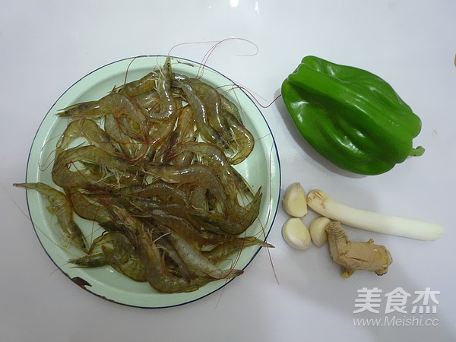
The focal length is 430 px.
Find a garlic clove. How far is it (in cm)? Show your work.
Pixel: (295, 201)
Edge pixels: (292, 183), (297, 216)
Size in the image = sqrt((297 - 292)^2 + (216 - 183)^2) = 33 px
Real size: about 3.0 cm
Depth = focal length * real size / size in the image = 430 * 3.0 / 33 = 39.1 cm
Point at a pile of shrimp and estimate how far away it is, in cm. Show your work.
Pixel: (156, 180)
Edge pixels: (112, 91), (206, 283)
Size in the image = sqrt((206 - 112)^2 + (283 - 91)^2) = 214 px
Real size: about 18.0 cm
Depth = focal length * real size / size in the image = 430 * 18.0 / 214 = 36.2 cm
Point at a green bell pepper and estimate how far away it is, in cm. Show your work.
Pixel: (351, 115)
Edge pixels: (289, 76), (416, 155)
Size in the image = sqrt((416 - 289)^2 + (155 - 76)^2) = 150 px
Real size: about 12.8 cm
Depth = focal length * real size / size in the image = 430 * 12.8 / 150 = 36.7 cm
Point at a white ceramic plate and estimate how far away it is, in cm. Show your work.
Pixel: (104, 275)
Edge pixels: (38, 236), (264, 120)
Size in the image = sqrt((264 - 38)^2 + (236 - 120)^2) = 254 px
Real size: about 21.1 cm
Depth = focal length * real size / size in the image = 430 * 21.1 / 254 = 35.7 cm
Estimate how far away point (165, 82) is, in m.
0.365
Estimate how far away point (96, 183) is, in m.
0.360
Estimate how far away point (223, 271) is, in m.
0.343
